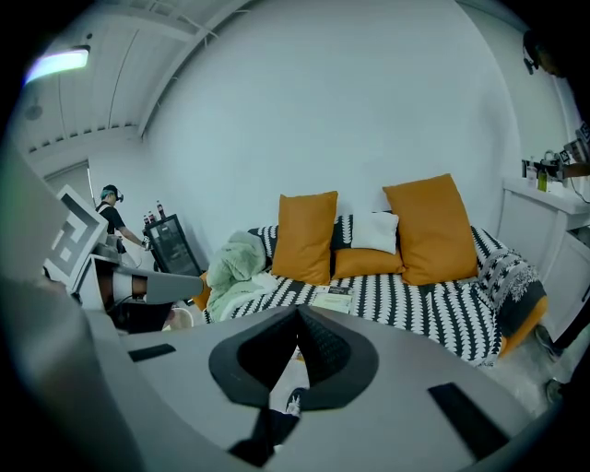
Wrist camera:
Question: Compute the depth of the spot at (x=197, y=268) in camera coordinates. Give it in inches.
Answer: 56.8 in

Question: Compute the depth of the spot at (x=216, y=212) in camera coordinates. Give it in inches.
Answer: 51.1 in

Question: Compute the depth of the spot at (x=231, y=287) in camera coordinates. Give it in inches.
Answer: 32.6 in

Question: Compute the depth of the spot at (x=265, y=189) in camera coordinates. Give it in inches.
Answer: 38.7 in

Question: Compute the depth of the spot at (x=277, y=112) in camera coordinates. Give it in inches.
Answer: 28.3 in

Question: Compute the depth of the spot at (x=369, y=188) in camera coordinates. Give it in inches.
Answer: 28.4 in

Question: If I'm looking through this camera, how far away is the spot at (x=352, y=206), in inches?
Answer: 31.5 in

